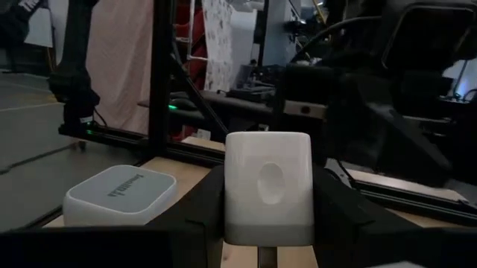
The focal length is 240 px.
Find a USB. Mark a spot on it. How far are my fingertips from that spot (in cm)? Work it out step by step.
Where the fingertips would meet: pixel (264, 174), depth ~ 10.9 cm
USB: pixel (269, 185), depth ~ 8.2 cm
Forward = object depth - fingertip depth = 8.2 - 10.9 = -2.7 cm
Right of the fingertips ~ -0.1 cm
Down from the fingertips ~ -0.1 cm
Total distance = sqrt(forward**2 + right**2 + down**2) = sqrt((-2.7)**2 + (-0.1)**2 + (-0.1)**2) = 2.7 cm
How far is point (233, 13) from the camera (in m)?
2.72
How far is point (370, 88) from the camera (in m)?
0.15
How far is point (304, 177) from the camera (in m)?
0.08
